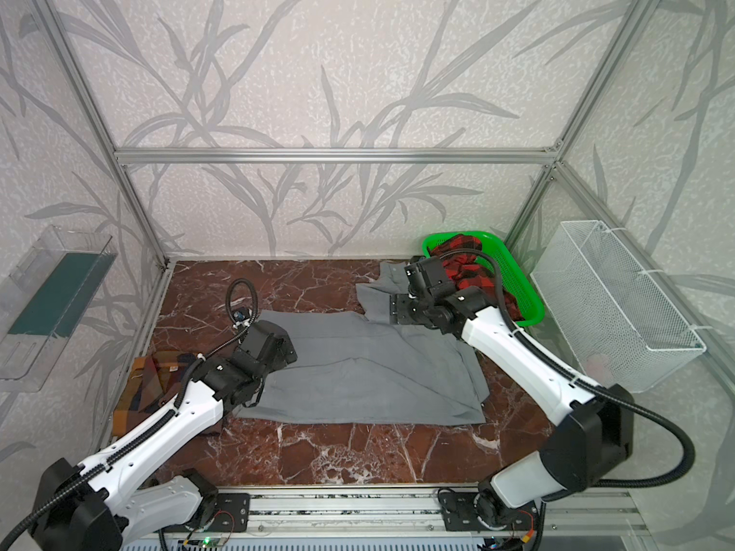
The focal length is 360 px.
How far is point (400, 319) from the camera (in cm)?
75.9
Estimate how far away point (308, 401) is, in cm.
91.9
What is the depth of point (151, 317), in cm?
112.3
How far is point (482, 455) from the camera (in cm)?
84.2
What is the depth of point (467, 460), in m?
0.832
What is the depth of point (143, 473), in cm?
44.9
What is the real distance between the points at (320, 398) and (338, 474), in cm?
18.1
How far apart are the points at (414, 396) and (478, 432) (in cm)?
16.8
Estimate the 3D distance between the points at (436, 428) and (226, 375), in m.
0.579
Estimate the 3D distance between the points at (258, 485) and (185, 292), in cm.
63.9
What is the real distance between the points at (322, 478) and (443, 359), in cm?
44.6
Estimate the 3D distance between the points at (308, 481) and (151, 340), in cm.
59.9
